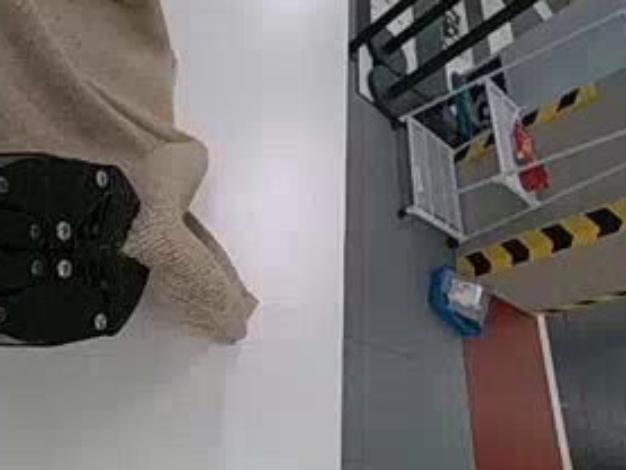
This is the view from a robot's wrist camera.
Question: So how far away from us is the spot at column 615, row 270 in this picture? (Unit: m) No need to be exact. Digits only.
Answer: 2.3

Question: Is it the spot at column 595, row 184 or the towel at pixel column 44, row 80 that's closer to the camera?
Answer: towel at pixel column 44, row 80

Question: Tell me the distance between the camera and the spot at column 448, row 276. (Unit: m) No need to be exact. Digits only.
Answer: 2.2

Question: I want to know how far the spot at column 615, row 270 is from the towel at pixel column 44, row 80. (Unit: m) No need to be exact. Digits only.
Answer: 2.5

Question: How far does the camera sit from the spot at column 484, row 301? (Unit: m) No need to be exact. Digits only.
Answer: 2.2

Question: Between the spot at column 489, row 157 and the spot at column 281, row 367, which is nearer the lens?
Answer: spot at column 281, row 367

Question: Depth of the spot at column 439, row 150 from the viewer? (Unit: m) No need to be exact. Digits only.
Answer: 2.6

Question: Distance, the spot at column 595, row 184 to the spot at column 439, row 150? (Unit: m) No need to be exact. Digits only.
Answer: 0.8

